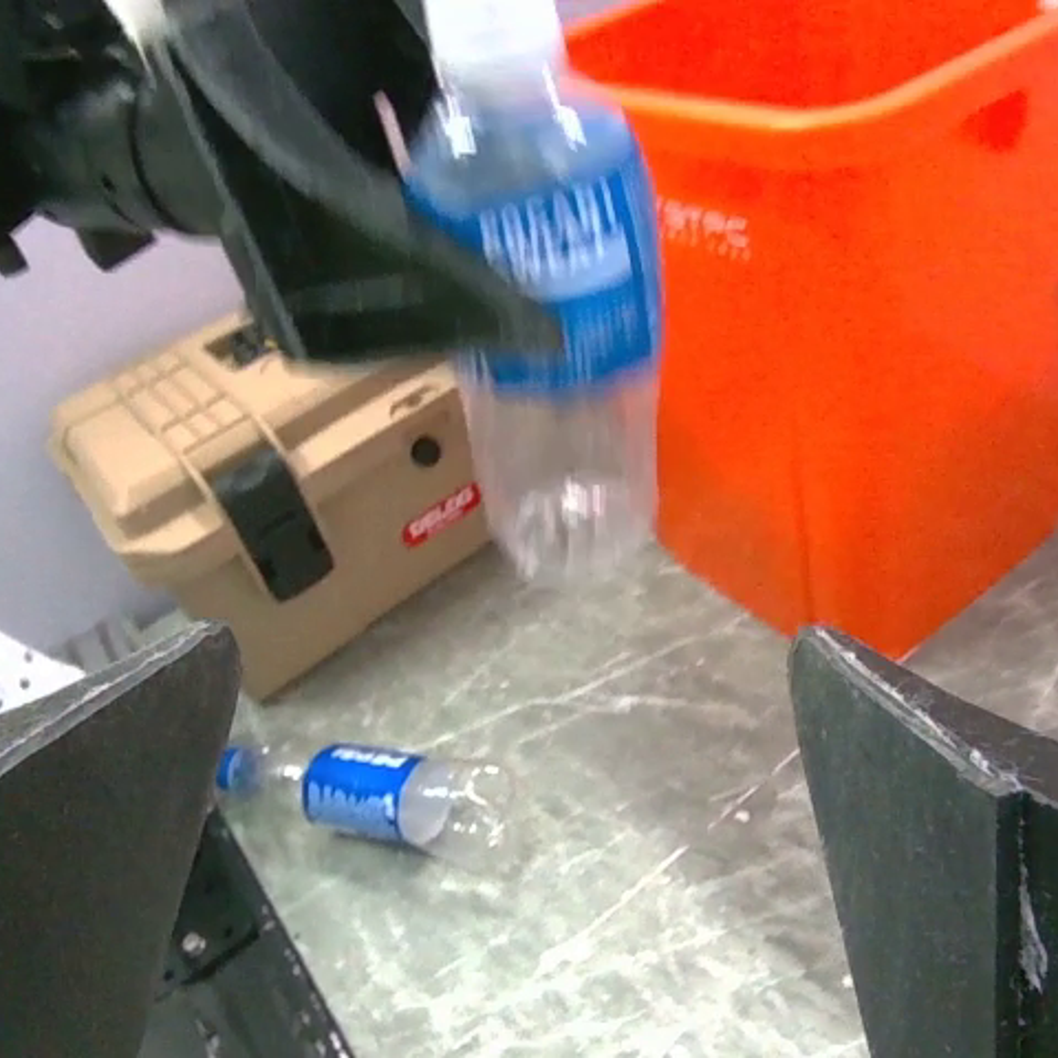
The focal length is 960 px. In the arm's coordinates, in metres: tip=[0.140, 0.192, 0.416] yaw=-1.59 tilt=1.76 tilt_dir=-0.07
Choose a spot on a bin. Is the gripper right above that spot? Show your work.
Bin: at (893, 142)
Where the gripper would land: below the image
Error right in the image ≈ 0.135 m
Error up in the image ≈ 0.293 m
Image right, in the arm's axes = (cos(yaw), sin(yaw)) = (cos(-1.59), sin(-1.59)) = (-0.019, -1.000)
Image up, in the arm's axes = (-sin(yaw), cos(yaw)) = (1.000, -0.019)
Move = error right · image right + error up · image up = 0.135 · (-0.019, -1.000) + 0.293 · (1.000, -0.019) = (0.290, -0.141) m
Target = tip + move = (0.140, 0.192) + (0.290, -0.141) = (0.430, 0.051) m
Length of the move = √(0.290² + (-0.141)²) = 0.322 m
Lined up (within 0.02 m)? 0.322 ≥ 0.02, so no
